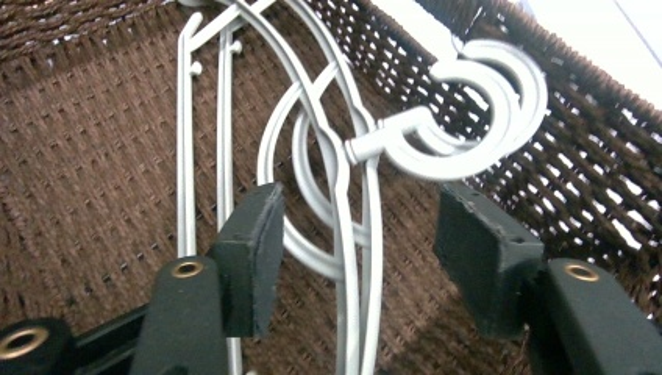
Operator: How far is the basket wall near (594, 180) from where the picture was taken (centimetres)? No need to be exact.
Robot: Somewhere near 18 cm.
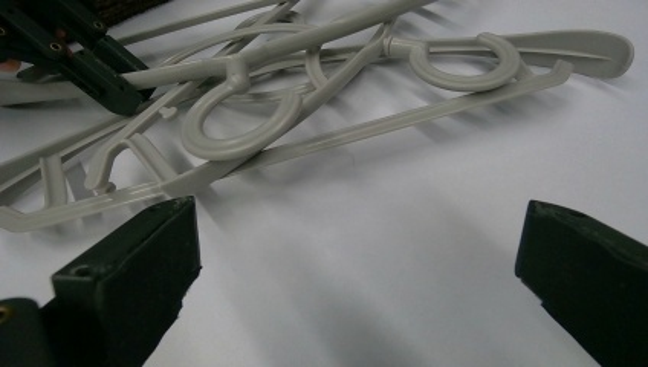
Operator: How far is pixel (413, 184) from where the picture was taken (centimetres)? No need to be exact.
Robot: Somewhere near 19 cm.
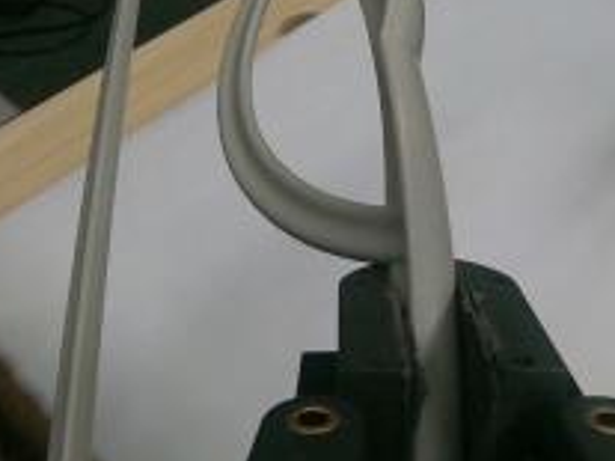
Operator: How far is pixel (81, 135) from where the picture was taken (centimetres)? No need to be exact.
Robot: Somewhere near 50 cm.
